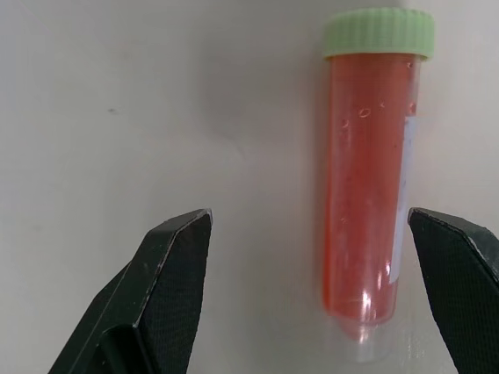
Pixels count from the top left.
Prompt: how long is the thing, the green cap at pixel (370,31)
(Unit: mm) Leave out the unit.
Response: 33

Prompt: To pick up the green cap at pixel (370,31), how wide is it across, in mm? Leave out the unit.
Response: 12

